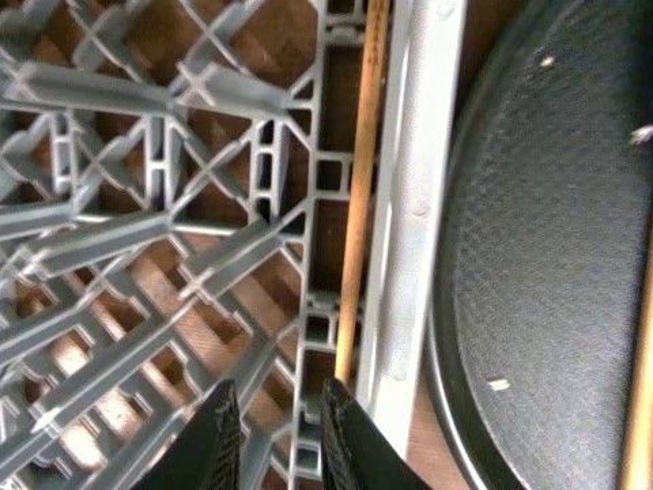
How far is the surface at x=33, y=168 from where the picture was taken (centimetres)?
~20.4 cm.

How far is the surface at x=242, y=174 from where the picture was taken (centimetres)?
~19.1 cm.

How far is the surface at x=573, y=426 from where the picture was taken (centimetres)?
~20.2 cm.

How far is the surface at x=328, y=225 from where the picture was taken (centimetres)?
~19.1 cm.

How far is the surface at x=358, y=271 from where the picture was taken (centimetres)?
~18.4 cm.

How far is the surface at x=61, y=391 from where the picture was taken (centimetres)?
~14.3 cm.

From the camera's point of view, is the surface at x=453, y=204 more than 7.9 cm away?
Yes.

